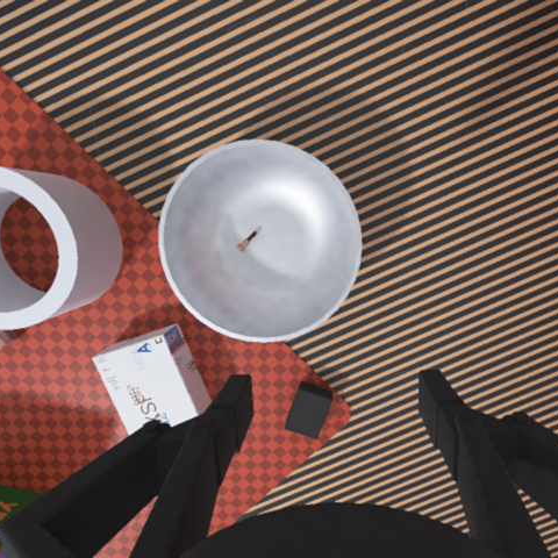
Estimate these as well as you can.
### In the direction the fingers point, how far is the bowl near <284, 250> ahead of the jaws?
126 mm

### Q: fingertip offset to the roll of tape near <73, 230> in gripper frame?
Left by 154 mm, up by 60 mm and forward by 80 mm

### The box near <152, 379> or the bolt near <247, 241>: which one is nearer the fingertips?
The bolt

